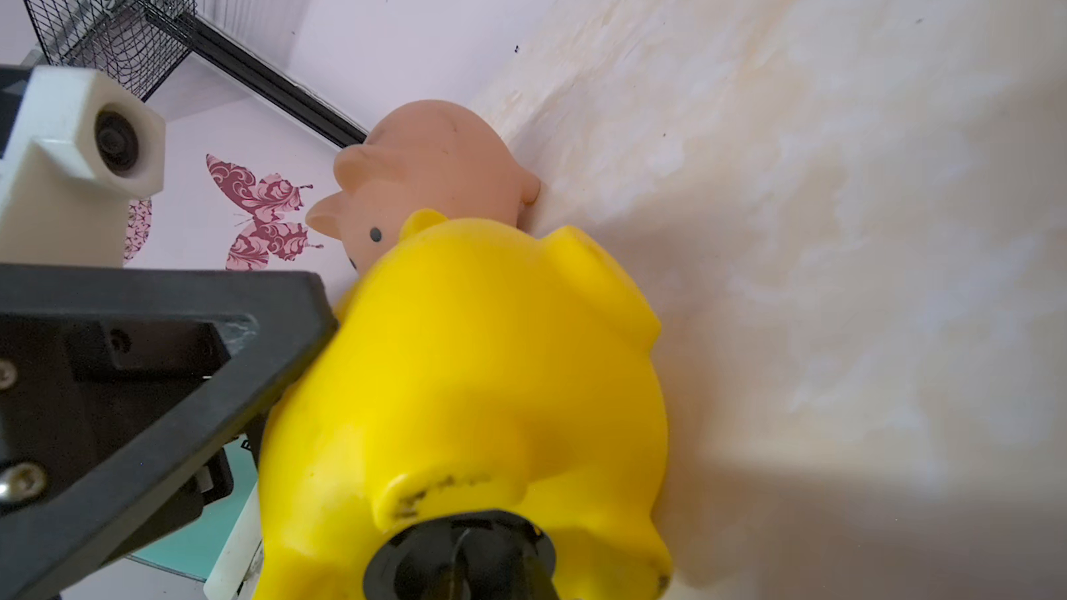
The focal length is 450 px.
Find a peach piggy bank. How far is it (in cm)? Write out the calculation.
Location: (434, 160)
Edge pixels: (350, 260), (491, 129)
Apparent size = sqrt((491 - 350)**2 + (260 - 129)**2) = 192 px
Actual size ~ 10.8 cm
Depth = focal length * actual size / apparent size = 450 * 10.8 / 192 = 25.3 cm
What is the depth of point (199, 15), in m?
0.63
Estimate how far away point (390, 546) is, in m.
0.09
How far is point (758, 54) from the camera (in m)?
0.17
